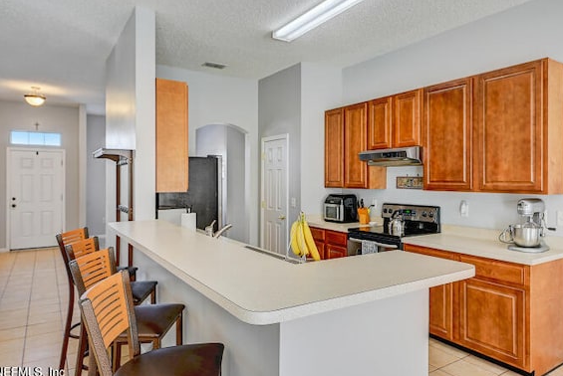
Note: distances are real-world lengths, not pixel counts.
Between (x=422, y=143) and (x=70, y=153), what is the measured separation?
7082 millimetres

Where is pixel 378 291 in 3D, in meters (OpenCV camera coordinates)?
(0.35, 0.38, 1.40)

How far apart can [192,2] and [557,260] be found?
356cm

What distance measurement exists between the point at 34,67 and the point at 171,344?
4.63m

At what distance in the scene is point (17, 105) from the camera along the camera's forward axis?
23.7 feet

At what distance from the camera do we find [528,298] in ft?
8.88

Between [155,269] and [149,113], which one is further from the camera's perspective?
[149,113]

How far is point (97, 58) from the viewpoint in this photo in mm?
4717

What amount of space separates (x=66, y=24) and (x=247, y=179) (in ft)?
10.2

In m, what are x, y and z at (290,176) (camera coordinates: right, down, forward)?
(0.12, -0.16, 5.20)

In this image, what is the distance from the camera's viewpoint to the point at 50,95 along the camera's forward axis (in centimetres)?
680

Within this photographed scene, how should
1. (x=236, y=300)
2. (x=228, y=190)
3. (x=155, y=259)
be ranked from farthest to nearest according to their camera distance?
(x=228, y=190) > (x=155, y=259) > (x=236, y=300)

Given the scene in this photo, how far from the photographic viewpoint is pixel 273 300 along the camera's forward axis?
1231mm

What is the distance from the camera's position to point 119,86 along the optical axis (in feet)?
13.3

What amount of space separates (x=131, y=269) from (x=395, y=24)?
329 cm

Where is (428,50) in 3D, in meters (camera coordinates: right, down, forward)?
(1.58, -1.49, 4.06)

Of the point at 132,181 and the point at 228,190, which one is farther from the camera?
the point at 228,190

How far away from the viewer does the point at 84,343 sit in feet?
6.83

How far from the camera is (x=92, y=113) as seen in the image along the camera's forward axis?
27.0 ft

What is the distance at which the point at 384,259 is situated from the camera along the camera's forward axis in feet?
6.32

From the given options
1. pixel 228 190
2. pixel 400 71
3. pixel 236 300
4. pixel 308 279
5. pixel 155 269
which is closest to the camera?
pixel 236 300

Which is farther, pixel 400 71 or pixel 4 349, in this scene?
pixel 400 71

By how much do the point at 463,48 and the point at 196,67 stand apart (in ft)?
10.7
